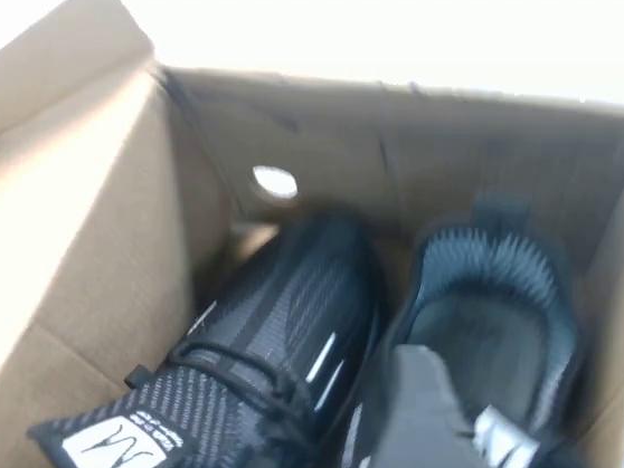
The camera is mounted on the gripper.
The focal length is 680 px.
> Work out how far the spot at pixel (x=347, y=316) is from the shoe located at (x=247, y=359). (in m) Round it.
About 0.05 meters, straight-line.
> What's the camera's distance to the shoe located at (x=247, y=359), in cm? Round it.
Somewhere near 28 centimeters.
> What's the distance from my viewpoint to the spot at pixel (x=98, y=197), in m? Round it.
Roughly 0.28 meters from the viewpoint.
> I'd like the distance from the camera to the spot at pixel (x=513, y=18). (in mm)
That's 463 millimeters.
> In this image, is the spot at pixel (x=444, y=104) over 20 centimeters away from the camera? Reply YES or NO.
YES.
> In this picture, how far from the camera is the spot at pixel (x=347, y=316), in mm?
Maybe 306 millimeters.
